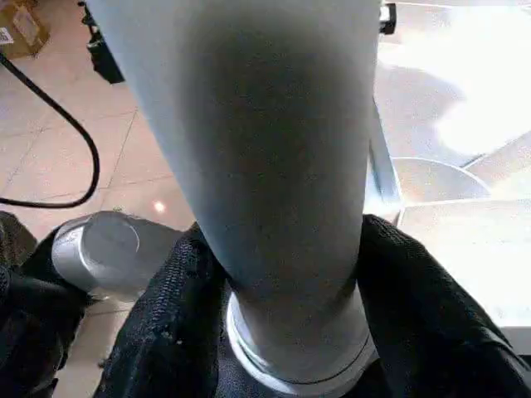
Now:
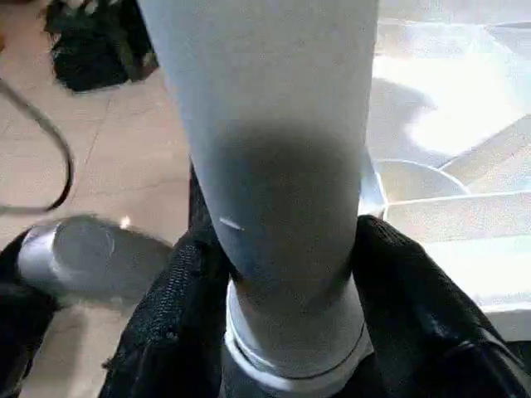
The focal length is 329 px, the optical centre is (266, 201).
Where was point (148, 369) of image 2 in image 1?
on the gripper
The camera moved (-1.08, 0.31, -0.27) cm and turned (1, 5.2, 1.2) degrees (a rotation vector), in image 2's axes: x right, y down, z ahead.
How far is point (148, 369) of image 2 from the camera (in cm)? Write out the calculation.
Same point in image 1: it moves with the camera, so can't triangulate
Estimated depth ≈ 5.8 cm
